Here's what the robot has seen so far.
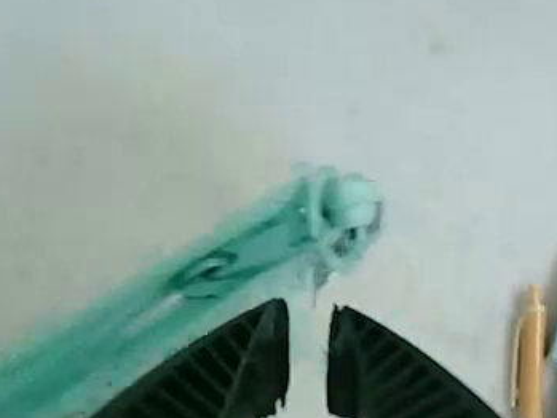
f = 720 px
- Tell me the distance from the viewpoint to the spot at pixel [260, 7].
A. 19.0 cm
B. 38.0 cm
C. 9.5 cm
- B
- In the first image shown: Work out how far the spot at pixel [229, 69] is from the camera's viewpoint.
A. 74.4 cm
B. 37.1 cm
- B
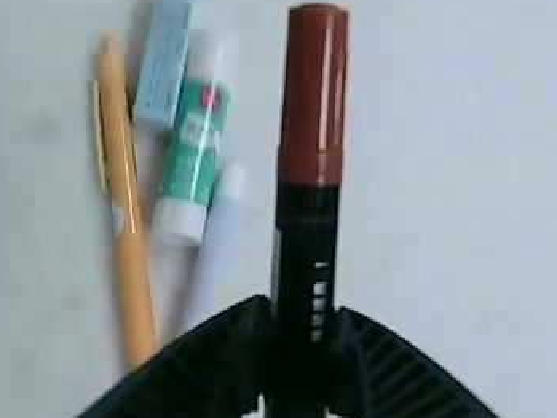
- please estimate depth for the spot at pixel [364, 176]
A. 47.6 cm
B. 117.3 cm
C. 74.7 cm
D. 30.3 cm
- D
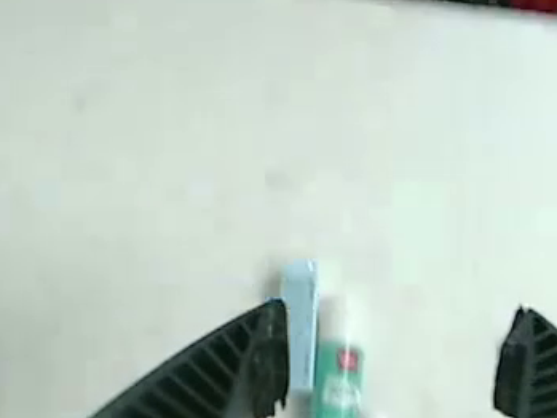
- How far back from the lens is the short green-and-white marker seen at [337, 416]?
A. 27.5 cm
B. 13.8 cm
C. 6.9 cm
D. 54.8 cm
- A
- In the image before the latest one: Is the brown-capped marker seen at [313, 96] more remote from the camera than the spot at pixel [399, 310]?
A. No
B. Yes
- A
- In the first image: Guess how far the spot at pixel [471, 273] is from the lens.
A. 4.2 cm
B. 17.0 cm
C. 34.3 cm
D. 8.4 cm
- C
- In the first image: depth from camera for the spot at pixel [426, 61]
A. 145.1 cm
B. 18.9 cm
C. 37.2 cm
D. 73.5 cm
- C
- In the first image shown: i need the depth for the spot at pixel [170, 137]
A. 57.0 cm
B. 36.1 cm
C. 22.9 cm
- B
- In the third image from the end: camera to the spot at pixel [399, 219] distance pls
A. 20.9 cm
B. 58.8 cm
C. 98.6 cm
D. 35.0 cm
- D
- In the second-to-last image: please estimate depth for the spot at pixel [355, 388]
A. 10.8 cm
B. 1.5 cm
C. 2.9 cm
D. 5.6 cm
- A
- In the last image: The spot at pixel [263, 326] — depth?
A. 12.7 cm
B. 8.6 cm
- A
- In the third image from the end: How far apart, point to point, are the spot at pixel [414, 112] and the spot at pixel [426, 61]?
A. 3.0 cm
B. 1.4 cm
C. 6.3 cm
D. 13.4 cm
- A
